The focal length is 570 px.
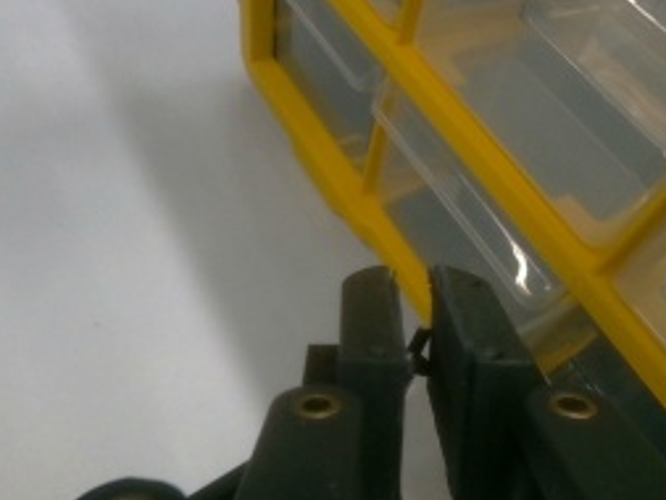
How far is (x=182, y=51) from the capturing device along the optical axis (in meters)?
0.39

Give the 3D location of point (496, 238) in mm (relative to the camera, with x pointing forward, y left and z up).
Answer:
(210, -61, 4)

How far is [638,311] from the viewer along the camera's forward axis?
17.2 centimetres

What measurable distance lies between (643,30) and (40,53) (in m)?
0.36

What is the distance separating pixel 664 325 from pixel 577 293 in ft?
0.09

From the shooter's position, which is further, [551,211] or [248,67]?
[248,67]

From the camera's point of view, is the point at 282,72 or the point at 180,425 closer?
the point at 180,425

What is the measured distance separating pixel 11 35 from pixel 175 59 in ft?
0.34

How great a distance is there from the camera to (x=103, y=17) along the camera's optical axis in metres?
0.40

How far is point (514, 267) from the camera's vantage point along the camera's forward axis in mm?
205

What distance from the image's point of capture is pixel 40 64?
14.66 inches

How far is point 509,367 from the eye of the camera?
0.08 metres

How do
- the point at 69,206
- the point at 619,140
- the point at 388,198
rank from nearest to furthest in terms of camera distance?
the point at 619,140 → the point at 388,198 → the point at 69,206

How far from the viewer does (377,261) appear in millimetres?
316

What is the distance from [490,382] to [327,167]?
255mm

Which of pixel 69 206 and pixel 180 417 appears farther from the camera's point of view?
pixel 69 206

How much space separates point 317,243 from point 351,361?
0.24m

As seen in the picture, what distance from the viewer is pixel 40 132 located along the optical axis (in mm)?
342

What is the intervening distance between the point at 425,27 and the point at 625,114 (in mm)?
92

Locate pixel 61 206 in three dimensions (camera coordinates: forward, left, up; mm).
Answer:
(316, 146, 23)

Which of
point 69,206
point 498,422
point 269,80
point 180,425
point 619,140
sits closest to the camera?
point 498,422

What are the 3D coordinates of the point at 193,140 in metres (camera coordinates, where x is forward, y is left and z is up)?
(0.351, 0.084, 0.066)

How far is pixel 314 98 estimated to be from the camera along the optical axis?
0.34 metres
